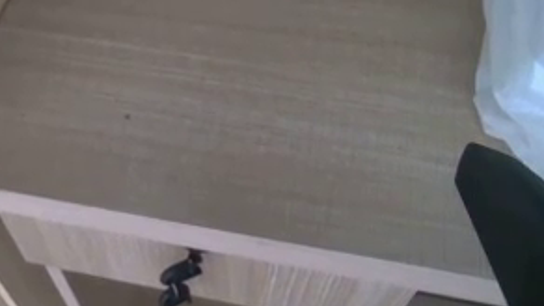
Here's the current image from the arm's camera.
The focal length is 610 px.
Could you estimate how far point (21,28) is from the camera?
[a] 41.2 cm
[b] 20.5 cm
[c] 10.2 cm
[a]
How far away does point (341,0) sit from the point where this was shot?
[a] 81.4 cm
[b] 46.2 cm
[b]
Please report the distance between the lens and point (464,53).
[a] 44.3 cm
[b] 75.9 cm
[a]
